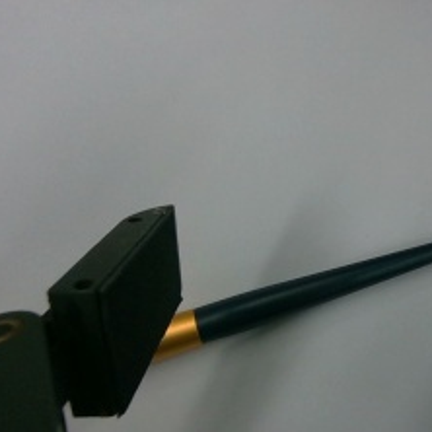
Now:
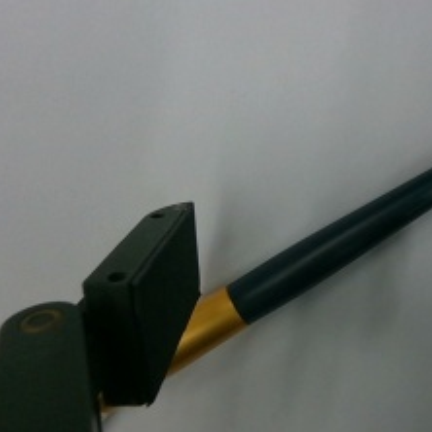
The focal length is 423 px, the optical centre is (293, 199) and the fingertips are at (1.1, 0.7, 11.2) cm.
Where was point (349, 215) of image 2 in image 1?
[294, 279]
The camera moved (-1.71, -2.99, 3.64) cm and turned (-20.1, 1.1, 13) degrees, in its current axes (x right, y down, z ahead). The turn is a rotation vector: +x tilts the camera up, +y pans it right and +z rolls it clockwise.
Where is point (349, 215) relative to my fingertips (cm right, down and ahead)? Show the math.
Same point in image 1: (294, 279)
Lens distortion: small
With the camera's turn undone = (294, 279) rotated by (20.1, -1.1, -13) degrees = (287, 129)
Disparity in y = 129 - 215 = -86 px
Pixels from centre = 129 - 199 = -70 px
Depth = (focal length * move down - pixels from centre * move ahead) / disparity = (423 * (-2.99) - (-70) * 3.64) / (-86) = (-1264.77 - (-254.8)) / (-86) = -1009.97 / (-86) = 11.7 cm
Right of the camera = (x - centre x) * depth / focal length = (349 - 293) * 11.7 / 423 = 1.5 cm
Down from the camera = (y - centre y) * depth / focal length = (215 - 199) * 11.7 / 423 = 0.4 cm
From the fingertips = (right, down, depth) - fingertips = (1.5, 0.4, 11.7) - (1.1, 0.7, 11.2) = (0.4, -0.3, 0.5) cm
Between the fingers? yes
